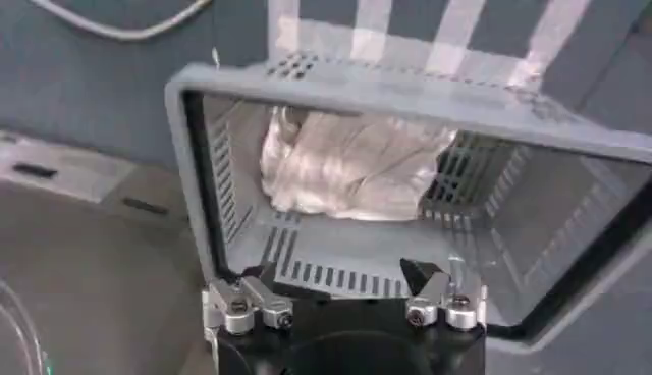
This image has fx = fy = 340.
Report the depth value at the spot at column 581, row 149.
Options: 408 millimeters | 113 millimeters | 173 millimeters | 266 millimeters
266 millimeters
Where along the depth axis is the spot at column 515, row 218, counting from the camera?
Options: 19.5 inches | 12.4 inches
19.5 inches
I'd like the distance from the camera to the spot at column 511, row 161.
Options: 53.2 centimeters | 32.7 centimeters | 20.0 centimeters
53.2 centimeters
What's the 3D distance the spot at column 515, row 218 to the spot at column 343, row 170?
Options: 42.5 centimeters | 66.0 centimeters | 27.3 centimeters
27.3 centimeters
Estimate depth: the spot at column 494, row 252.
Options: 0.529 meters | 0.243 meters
0.529 meters
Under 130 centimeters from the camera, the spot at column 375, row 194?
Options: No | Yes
Yes
